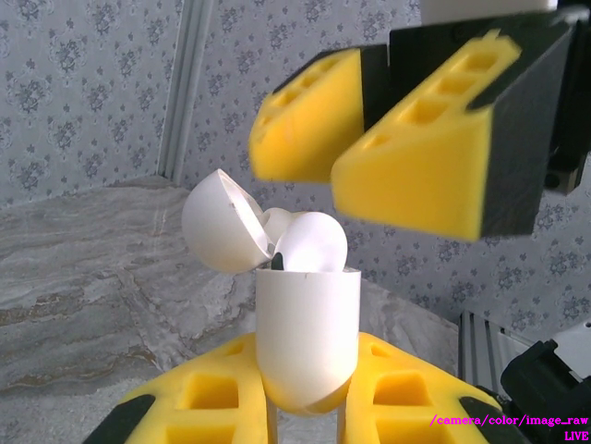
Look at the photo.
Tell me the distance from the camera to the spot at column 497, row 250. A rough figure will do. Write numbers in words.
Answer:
six hundred sixty-one millimetres
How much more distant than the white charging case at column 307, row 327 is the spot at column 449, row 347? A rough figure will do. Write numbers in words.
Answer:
five hundred eighteen millimetres
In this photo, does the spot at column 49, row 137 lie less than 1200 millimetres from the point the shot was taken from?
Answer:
yep
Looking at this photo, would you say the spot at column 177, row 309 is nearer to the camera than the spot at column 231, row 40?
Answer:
yep
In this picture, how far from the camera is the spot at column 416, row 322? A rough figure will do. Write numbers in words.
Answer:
six hundred fifteen millimetres
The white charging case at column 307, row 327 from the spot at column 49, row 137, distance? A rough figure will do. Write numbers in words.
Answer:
six hundred eighty-eight millimetres
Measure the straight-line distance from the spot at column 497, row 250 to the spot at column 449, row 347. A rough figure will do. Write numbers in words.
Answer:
two hundred nine millimetres
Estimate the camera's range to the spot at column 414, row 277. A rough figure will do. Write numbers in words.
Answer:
seven hundred thirty-one millimetres
